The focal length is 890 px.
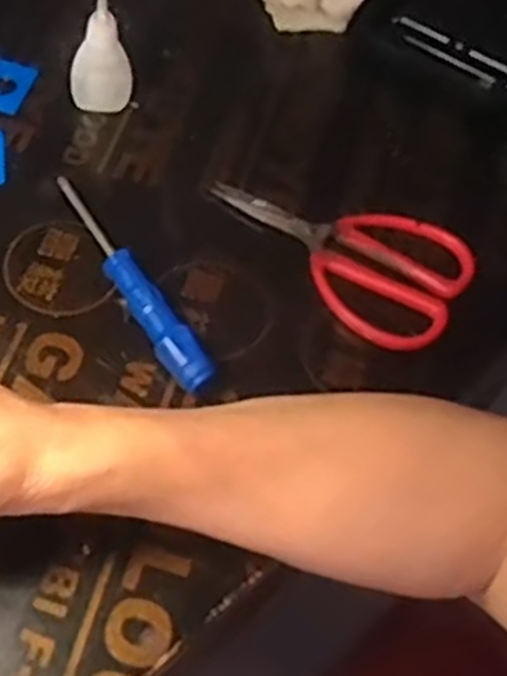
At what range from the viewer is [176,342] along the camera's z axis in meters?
0.434

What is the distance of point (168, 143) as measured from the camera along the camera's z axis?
526mm

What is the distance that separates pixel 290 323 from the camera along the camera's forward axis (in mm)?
469

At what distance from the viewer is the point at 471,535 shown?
36.9 cm

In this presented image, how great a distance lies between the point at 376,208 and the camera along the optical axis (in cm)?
51.8

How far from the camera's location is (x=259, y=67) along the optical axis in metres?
0.572

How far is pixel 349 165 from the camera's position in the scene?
53.1 centimetres

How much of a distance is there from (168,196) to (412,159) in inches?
5.68

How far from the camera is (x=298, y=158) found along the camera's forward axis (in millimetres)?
530

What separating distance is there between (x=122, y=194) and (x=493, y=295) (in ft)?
0.688

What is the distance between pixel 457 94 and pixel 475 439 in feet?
0.898

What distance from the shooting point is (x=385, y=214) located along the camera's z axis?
51.2 centimetres

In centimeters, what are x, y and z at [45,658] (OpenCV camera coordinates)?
(-8.6, 13.1, 36.6)

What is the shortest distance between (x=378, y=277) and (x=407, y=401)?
0.344ft

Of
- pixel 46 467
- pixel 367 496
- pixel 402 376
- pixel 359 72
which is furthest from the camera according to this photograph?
pixel 359 72

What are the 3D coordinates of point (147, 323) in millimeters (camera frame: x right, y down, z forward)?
(-54, -8, 445)

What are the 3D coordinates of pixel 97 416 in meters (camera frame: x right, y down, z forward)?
(-0.062, 0.031, 0.352)

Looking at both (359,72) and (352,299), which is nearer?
(352,299)

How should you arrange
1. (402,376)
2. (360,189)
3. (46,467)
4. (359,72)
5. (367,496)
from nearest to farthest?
(46,467) < (367,496) < (402,376) < (360,189) < (359,72)

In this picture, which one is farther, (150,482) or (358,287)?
(358,287)

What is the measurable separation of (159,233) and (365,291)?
0.380ft

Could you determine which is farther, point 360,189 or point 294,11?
point 294,11

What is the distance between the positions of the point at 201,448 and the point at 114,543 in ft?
0.232
